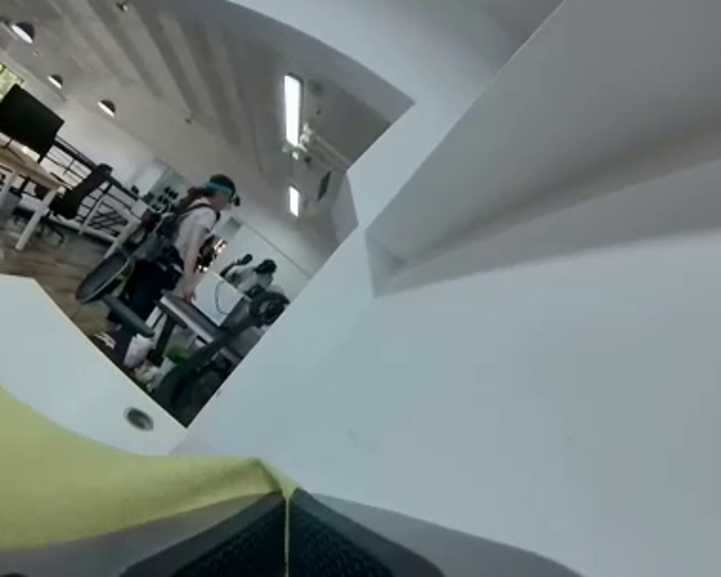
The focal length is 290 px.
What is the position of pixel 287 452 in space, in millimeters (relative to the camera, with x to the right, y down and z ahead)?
(-131, 312, 474)

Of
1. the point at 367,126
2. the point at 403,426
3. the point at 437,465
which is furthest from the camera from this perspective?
the point at 367,126

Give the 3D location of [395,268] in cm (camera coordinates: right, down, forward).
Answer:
(11.6, -6.7, 98.6)

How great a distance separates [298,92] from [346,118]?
2.285 ft

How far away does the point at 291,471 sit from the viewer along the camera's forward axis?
392mm

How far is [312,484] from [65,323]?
2.190 feet

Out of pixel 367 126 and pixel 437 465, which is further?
pixel 367 126

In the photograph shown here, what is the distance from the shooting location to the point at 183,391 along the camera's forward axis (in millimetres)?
1033

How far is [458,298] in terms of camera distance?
0.423 m

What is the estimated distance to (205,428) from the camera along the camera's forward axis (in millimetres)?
796

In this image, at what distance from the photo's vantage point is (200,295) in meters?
1.618

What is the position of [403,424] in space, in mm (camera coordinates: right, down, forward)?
(50, 140, 284)

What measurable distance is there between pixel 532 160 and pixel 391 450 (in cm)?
41.4

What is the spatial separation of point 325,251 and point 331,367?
480.1 centimetres

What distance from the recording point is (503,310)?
30.4cm

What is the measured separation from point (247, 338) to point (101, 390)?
1317 millimetres

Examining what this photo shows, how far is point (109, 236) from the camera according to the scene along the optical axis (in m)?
4.025

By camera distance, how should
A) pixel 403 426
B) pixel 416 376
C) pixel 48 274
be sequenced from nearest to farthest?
pixel 403 426 → pixel 416 376 → pixel 48 274

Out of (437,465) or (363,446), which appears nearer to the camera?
(437,465)

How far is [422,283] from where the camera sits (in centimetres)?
62.5

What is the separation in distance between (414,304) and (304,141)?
3.365m

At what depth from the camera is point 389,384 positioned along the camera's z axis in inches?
15.15

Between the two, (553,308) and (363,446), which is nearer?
(553,308)
